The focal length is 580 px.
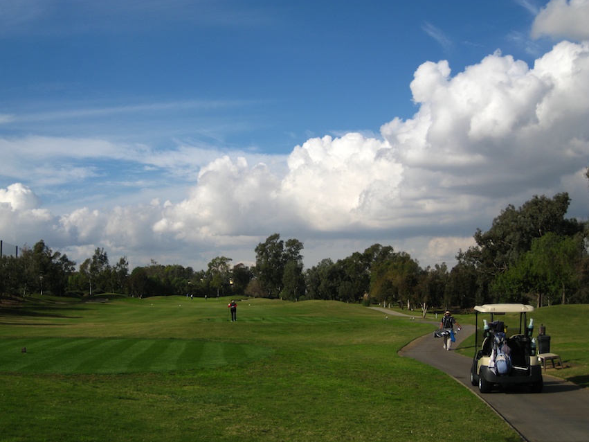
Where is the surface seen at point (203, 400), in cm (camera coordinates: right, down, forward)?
(-256, 503, 1607)

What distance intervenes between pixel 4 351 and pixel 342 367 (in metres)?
14.5

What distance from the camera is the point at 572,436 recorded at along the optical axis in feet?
40.8

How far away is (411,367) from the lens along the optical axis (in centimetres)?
2443

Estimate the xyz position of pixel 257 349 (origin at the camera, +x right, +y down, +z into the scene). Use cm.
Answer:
(-184, 634, 2837)

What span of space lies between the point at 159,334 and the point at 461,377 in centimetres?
2227

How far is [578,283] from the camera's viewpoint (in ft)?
229

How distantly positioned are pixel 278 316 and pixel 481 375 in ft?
145

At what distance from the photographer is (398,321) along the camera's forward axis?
185 ft

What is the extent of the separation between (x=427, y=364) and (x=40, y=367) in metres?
16.2

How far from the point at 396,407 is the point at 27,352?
16804 millimetres

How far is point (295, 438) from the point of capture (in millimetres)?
11951

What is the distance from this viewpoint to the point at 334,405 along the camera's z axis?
16.0 metres

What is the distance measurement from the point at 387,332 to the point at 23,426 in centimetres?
3693

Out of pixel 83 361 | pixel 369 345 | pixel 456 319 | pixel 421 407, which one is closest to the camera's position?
pixel 421 407

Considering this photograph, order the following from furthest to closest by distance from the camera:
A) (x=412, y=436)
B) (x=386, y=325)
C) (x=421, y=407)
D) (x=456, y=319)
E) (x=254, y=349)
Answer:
(x=456, y=319) > (x=386, y=325) > (x=254, y=349) > (x=421, y=407) > (x=412, y=436)

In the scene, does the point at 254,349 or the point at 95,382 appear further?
the point at 254,349

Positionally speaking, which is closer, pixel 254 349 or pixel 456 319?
pixel 254 349

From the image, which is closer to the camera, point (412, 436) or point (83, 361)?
point (412, 436)

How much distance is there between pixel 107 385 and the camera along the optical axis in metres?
18.2

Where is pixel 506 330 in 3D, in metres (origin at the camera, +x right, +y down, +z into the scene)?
(7.52, 3.90, 20.40)

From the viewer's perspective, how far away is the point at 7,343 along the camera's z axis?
27.7 metres

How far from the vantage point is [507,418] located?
47.5ft
